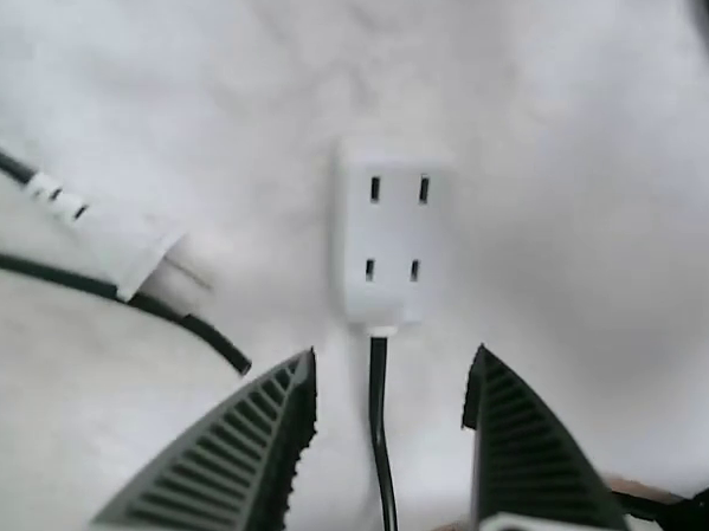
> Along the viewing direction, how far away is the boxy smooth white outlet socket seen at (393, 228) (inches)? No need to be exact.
Looks like 6 in.
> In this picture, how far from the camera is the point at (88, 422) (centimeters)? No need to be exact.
19 cm.
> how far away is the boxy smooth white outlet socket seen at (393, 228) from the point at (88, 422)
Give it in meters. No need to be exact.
About 0.13 m.
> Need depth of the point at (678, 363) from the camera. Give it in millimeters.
Roughly 187 mm.
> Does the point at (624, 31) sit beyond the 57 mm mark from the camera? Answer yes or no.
Yes.
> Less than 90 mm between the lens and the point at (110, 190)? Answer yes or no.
No.
